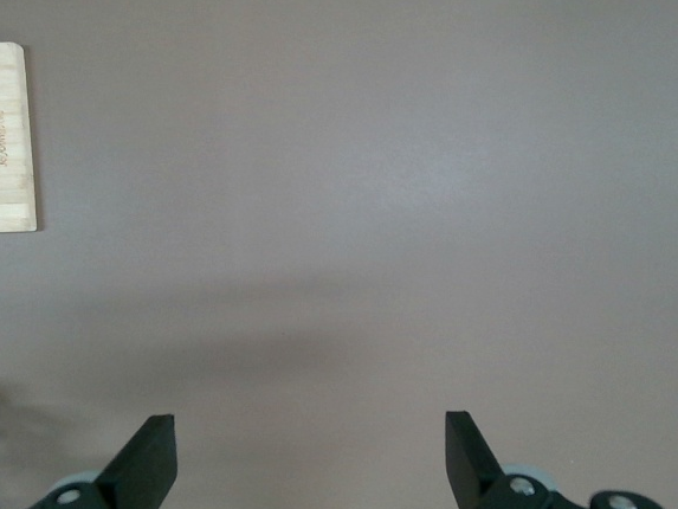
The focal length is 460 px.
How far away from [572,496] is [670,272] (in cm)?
32.5

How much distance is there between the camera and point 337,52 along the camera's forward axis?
0.577 meters

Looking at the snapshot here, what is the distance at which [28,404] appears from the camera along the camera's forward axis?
2.034 feet

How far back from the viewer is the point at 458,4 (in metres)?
0.569

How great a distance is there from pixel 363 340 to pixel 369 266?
0.097 m

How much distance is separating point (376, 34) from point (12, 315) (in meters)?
0.606

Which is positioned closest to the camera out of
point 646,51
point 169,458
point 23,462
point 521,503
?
point 521,503

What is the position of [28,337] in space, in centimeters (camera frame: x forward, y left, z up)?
(61.3, 41.7, -11.2)

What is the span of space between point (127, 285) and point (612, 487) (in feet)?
2.305

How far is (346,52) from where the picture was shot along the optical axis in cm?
57.7

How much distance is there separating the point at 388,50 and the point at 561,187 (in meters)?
0.282

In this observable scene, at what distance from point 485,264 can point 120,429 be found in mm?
537

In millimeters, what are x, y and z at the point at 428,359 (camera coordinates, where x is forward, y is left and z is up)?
(603, -118, -138)

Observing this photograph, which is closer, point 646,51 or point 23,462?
point 646,51

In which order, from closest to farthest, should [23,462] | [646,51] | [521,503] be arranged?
1. [521,503]
2. [646,51]
3. [23,462]

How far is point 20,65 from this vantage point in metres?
0.581

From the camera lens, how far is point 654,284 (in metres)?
0.588

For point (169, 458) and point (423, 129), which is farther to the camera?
point (423, 129)

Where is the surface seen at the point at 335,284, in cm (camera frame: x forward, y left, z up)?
(59.9, 0.5, -3.9)

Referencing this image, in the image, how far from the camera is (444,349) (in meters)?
0.602

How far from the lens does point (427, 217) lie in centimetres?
59.0

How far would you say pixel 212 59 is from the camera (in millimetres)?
581

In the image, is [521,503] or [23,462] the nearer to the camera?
[521,503]
